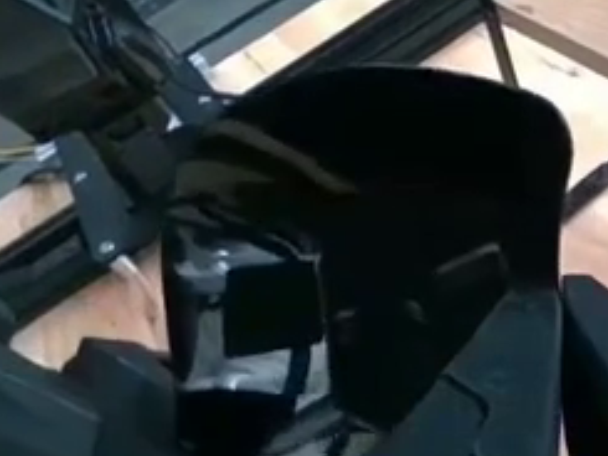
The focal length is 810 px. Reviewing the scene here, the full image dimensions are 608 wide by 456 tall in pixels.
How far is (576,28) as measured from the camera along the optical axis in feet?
0.897

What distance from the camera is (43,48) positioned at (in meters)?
0.482

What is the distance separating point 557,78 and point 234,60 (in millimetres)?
331

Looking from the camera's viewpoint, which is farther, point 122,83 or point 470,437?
point 122,83

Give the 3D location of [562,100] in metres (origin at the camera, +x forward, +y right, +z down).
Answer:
(0.482, 0.161, -0.080)

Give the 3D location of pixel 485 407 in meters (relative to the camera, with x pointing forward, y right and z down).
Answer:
(0.067, 0.015, 0.015)

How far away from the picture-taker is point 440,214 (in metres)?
0.144

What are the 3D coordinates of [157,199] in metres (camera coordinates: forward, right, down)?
(0.574, -0.094, -0.020)

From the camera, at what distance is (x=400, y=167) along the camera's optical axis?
0.476 ft

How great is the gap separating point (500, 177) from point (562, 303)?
0.165 feet

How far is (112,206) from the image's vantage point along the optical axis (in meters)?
0.595

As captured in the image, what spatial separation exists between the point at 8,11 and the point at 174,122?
14.0 centimetres

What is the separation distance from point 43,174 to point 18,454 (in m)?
0.598

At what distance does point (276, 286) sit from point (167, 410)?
0.045m

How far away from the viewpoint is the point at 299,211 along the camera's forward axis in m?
0.158

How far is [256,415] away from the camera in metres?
0.176

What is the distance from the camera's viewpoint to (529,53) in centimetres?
53.2

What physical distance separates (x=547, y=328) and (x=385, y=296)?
0.070 metres

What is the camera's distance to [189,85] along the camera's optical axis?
0.640 metres
